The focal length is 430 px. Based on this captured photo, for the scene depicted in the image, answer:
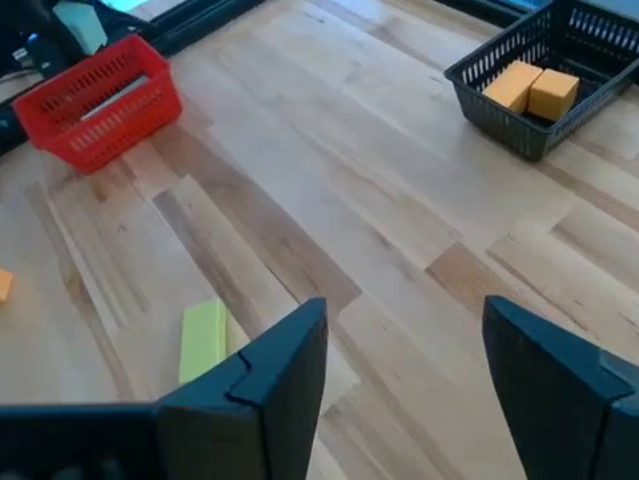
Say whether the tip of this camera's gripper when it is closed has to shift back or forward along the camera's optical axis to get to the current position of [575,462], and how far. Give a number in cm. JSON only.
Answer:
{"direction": "back", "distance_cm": 4.6}

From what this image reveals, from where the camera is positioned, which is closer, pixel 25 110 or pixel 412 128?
pixel 412 128

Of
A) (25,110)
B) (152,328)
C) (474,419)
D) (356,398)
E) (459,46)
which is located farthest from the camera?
(25,110)

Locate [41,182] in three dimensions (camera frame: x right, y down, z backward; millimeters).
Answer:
(-305, -64, -514)

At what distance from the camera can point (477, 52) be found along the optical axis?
1.198 ft

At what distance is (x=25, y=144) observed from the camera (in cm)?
56.6

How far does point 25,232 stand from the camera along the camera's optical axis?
472 mm

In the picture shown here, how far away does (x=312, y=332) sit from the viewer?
88 millimetres

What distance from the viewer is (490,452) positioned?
24.7 centimetres

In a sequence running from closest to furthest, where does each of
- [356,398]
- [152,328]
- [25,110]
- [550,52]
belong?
1. [356,398]
2. [152,328]
3. [550,52]
4. [25,110]

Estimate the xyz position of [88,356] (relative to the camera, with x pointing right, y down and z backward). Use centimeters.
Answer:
(-18.2, 9.3, -36.4)

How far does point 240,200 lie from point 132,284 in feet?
0.388

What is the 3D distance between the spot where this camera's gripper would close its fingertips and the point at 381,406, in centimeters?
19.6

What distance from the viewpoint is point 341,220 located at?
37.3 cm

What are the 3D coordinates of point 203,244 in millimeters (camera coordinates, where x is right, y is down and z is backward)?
(-102, 4, -400)

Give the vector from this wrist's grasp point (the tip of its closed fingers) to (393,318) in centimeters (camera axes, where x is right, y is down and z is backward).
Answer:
(3.1, 3.8, -20.4)

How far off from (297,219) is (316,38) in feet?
0.922

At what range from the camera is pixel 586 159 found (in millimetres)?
340

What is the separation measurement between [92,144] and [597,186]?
48.5cm

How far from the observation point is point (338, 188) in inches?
15.51

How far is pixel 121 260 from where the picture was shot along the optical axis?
41.4cm

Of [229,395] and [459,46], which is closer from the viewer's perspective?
[229,395]

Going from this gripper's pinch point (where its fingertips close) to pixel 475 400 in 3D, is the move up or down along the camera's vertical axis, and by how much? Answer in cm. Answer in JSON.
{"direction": "down", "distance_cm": 8.4}

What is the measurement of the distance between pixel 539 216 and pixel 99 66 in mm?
510

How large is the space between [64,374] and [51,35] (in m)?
0.325

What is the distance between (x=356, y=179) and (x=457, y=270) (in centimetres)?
13.0
